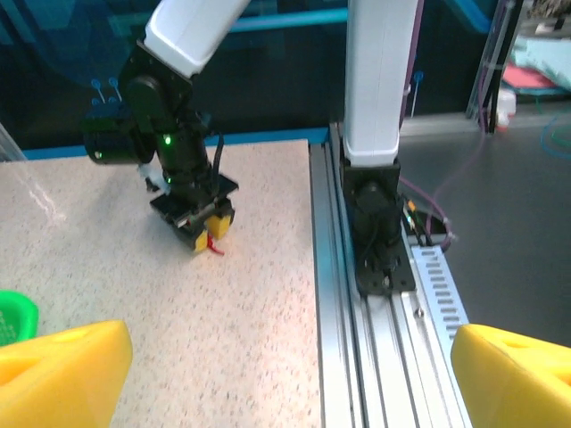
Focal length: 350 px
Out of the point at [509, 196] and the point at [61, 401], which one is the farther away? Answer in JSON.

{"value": "point at [509, 196]"}

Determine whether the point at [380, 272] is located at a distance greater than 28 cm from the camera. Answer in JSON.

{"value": true}

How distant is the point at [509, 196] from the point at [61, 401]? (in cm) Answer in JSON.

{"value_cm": 60.0}

